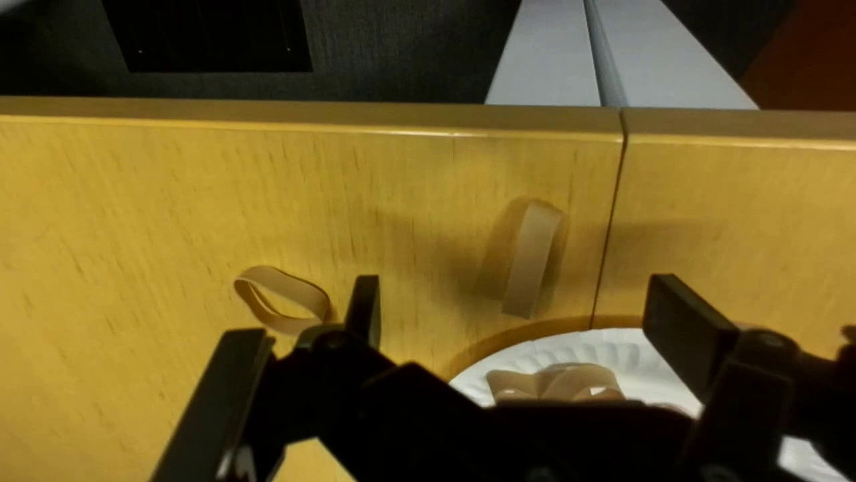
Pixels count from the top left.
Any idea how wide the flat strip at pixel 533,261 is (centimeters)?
~1.3 centimeters.
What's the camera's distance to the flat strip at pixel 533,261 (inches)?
~8.0 inches.
